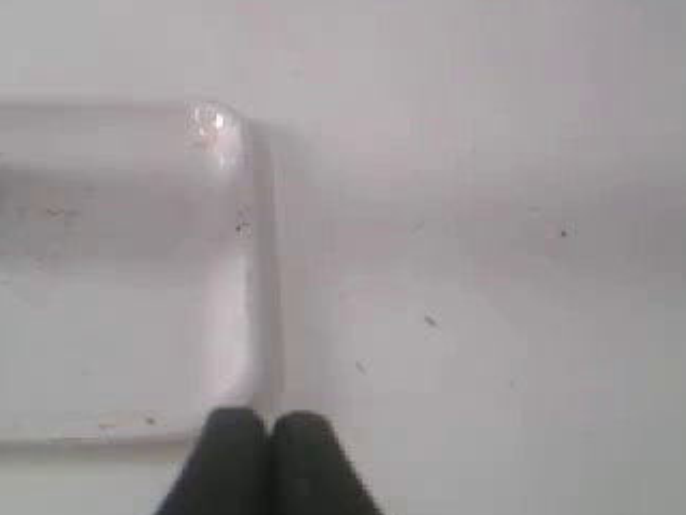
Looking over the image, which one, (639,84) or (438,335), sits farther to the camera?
(639,84)

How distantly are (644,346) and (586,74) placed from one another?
0.20 m

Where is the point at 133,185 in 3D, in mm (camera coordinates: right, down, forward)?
(-85, -29, 425)

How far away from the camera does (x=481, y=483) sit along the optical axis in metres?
0.32

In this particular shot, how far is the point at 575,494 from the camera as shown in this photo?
322 millimetres

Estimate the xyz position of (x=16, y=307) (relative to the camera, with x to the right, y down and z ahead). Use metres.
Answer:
(-0.114, 0.018, 0.364)

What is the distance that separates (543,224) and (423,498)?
14.9 centimetres

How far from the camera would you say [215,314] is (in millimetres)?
369

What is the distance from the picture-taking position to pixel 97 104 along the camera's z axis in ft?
1.55

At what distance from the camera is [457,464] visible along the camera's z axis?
0.33 meters

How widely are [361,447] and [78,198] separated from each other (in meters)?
0.16

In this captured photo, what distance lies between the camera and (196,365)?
34.9cm

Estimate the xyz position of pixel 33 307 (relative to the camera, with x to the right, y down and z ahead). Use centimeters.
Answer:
(-10.8, 1.8, 36.5)

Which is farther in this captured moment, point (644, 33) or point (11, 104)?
point (644, 33)

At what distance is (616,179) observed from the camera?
455 millimetres

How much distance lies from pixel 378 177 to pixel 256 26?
148 millimetres

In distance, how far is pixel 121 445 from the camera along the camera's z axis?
1.054 feet

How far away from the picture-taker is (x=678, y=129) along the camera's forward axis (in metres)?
0.49

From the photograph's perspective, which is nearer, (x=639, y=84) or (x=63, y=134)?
(x=63, y=134)

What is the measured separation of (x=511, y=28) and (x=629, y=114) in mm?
94

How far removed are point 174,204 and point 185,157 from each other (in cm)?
3.5

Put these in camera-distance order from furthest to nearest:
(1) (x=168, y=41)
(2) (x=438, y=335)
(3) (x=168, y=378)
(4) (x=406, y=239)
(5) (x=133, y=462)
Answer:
(1) (x=168, y=41) > (4) (x=406, y=239) > (2) (x=438, y=335) > (3) (x=168, y=378) > (5) (x=133, y=462)

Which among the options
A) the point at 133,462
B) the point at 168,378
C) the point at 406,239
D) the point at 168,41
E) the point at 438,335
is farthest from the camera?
the point at 168,41
